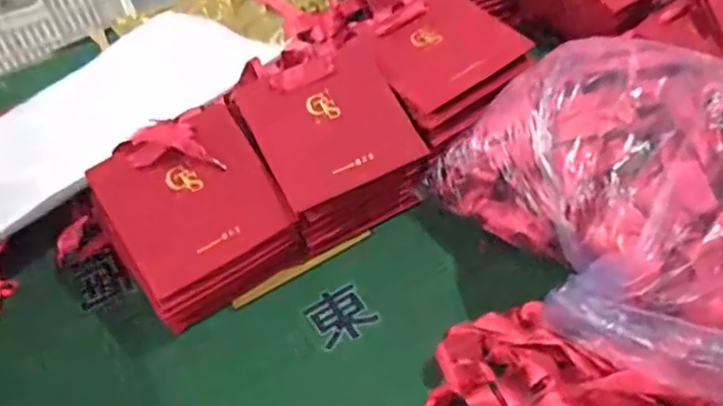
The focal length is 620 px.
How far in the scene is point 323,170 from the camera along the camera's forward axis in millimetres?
565

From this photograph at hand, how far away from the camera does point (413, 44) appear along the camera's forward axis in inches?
25.18

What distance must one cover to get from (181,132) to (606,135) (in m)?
0.359

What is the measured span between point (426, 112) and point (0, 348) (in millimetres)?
448

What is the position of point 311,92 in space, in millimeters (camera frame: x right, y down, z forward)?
(-48, -106, 593)

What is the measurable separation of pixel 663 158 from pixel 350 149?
266mm

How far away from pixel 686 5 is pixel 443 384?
544 mm

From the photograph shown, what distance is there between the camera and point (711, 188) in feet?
1.311

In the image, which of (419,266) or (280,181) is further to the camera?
(419,266)

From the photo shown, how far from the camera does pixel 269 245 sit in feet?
1.829

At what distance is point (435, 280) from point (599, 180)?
8.96 inches

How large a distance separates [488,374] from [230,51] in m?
0.560

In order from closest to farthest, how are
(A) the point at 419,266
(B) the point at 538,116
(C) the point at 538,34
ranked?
1. (B) the point at 538,116
2. (A) the point at 419,266
3. (C) the point at 538,34

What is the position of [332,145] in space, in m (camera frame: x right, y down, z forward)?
(-0.027, -0.054, 0.575)

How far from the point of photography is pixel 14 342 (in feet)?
1.845

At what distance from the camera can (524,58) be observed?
0.601 m

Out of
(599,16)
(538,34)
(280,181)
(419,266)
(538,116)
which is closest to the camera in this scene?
(538,116)

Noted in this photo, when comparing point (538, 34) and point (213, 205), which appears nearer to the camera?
point (213, 205)

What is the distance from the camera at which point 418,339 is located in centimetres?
60.6

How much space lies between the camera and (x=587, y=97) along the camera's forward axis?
48.3cm

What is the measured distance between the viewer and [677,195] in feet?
1.333

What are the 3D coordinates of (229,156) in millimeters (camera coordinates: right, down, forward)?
(-123, -44, 572)
